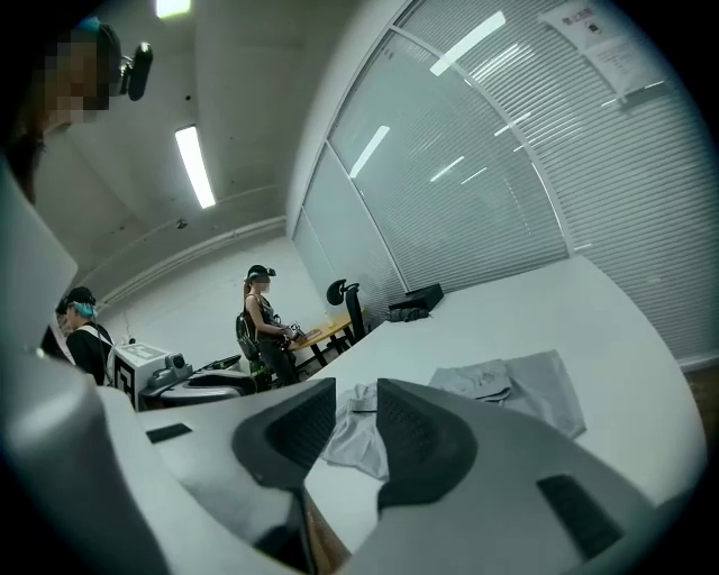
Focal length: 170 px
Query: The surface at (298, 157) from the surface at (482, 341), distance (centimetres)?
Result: 235.6
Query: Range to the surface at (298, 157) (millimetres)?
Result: 1632
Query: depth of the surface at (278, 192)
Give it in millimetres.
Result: 2511
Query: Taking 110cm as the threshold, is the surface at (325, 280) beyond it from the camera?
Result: yep
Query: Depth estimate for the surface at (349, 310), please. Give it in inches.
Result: 43.5
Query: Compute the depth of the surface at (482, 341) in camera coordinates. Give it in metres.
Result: 0.375
